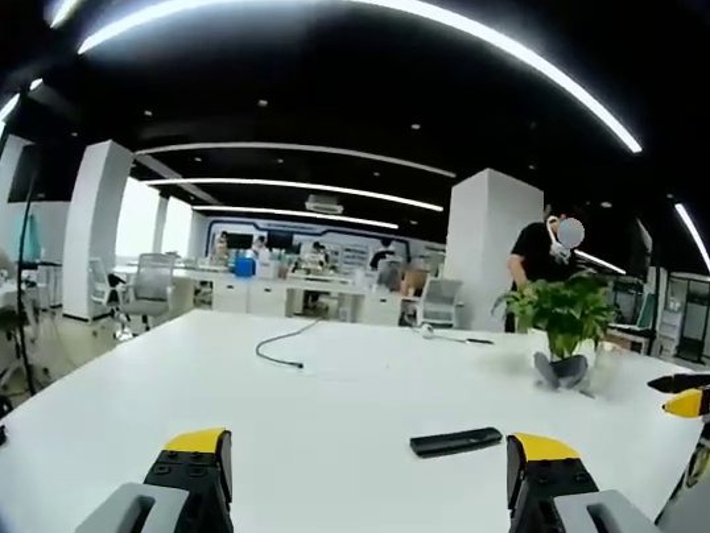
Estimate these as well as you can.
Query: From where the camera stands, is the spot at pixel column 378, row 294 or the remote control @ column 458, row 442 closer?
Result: The remote control @ column 458, row 442
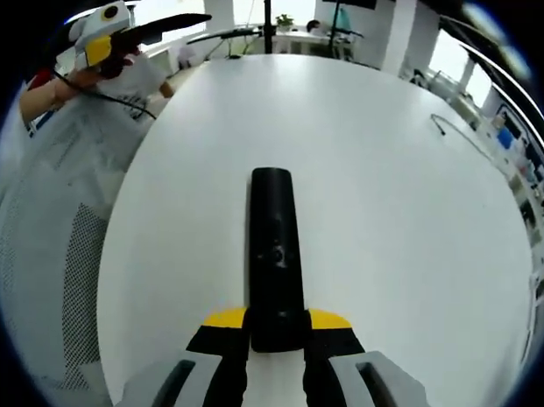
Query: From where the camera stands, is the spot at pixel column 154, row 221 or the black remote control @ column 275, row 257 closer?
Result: The black remote control @ column 275, row 257
